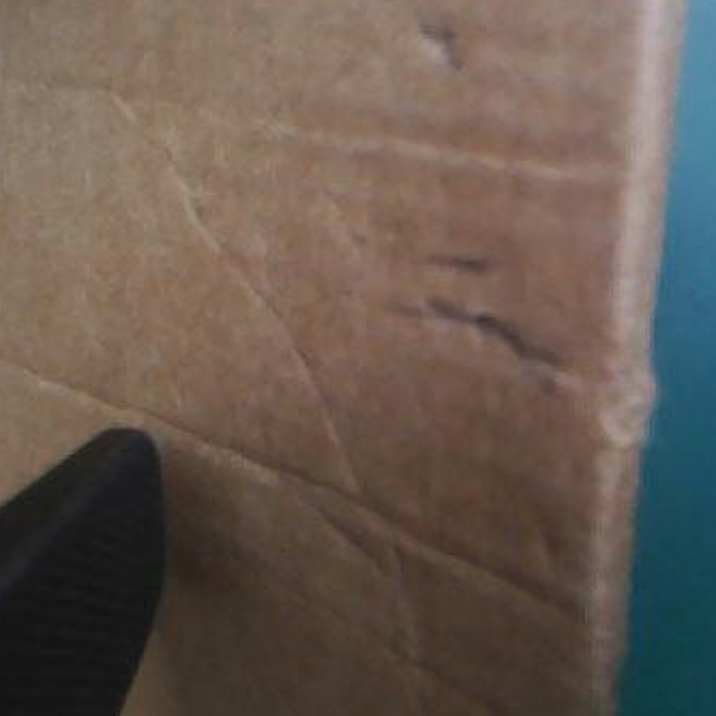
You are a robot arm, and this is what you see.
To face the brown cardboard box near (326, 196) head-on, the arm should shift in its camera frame up.
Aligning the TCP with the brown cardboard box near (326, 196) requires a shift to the left.
